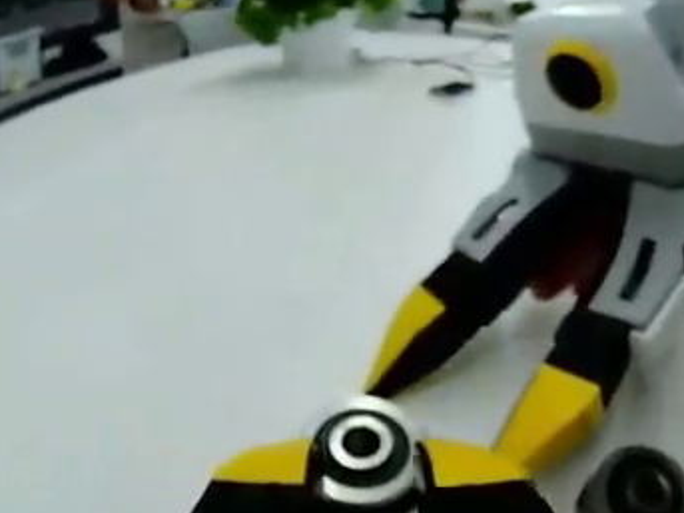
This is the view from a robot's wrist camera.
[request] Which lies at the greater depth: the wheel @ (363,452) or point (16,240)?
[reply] point (16,240)
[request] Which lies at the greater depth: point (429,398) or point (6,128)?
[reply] point (6,128)
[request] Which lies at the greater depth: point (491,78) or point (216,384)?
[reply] point (491,78)
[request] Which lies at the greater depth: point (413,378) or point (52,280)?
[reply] point (52,280)
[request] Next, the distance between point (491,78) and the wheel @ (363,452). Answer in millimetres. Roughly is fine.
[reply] 795
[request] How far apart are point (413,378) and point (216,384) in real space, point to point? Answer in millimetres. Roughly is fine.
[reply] 83
